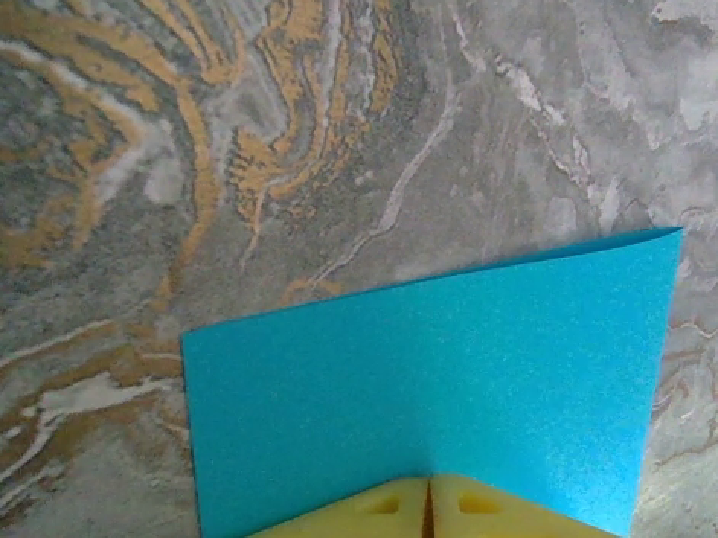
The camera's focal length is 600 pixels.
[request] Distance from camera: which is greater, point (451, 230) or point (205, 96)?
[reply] point (451, 230)
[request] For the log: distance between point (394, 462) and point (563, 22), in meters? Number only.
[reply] 0.068
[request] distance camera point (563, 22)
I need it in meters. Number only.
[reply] 0.085
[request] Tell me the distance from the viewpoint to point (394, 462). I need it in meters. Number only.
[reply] 0.085
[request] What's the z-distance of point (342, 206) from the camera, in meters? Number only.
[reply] 0.071
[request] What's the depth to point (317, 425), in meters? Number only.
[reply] 0.076
